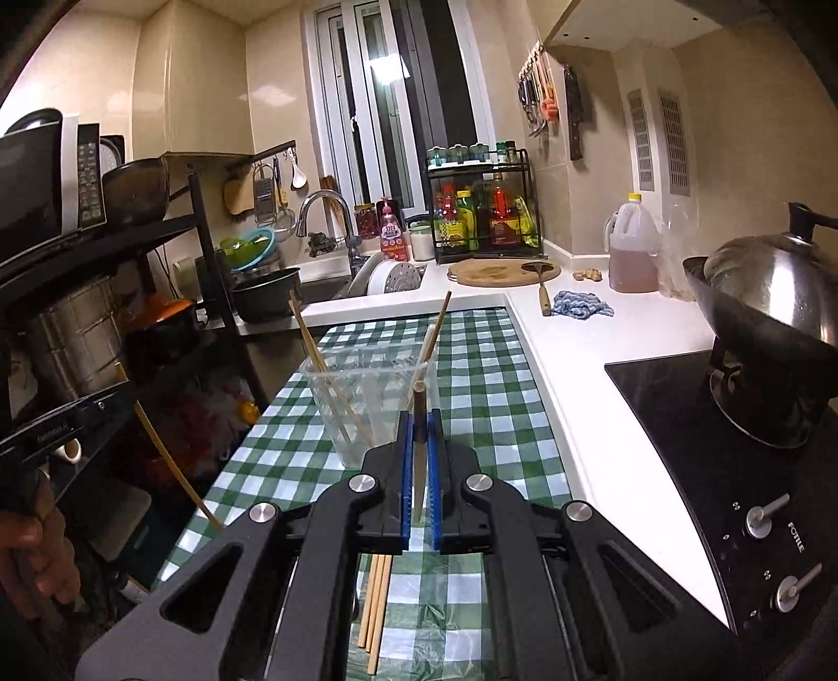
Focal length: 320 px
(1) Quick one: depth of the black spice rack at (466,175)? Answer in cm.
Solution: 111.3 centimeters
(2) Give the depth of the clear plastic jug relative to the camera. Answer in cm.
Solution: 62.8 centimeters
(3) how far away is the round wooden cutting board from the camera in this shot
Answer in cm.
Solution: 90.3 centimeters
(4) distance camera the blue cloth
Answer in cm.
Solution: 60.1 centimeters
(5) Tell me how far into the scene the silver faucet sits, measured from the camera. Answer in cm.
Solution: 123.7 centimeters
